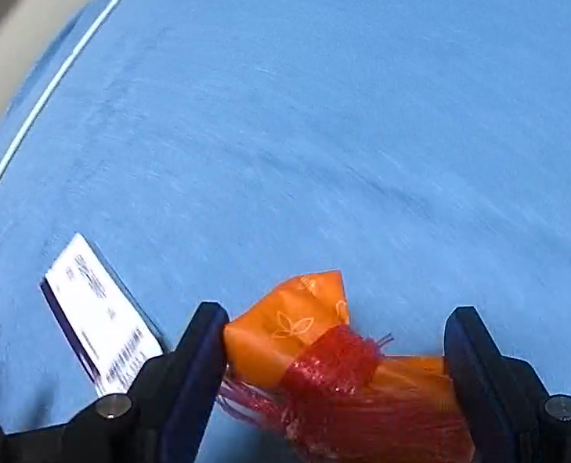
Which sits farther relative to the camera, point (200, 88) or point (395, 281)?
point (200, 88)

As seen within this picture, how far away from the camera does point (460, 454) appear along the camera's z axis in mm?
108

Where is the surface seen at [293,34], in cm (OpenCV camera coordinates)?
(0.4, -14.1, 32.7)

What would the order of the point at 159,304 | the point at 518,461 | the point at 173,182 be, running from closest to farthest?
the point at 518,461
the point at 159,304
the point at 173,182

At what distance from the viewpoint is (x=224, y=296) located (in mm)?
241

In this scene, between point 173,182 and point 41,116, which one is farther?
point 41,116

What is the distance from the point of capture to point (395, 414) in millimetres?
112

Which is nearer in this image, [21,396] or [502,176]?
[502,176]

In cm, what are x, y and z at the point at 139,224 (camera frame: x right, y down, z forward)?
(-9.5, -0.3, 30.4)

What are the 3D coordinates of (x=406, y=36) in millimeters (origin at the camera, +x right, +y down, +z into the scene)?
(73, -119, 271)

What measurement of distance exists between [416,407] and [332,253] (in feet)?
0.383

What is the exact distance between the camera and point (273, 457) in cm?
18.8

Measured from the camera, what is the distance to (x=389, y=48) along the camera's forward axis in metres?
0.272

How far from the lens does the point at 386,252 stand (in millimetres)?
210

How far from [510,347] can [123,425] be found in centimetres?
14.2

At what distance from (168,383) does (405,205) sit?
6.03 inches

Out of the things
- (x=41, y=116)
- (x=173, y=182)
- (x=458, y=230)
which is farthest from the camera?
(x=41, y=116)

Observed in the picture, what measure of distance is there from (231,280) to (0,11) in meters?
0.535

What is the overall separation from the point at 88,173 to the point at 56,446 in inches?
12.95

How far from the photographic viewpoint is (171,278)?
0.266 m

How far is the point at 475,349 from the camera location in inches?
3.78

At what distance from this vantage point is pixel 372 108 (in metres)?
0.255

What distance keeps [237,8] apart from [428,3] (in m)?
0.184
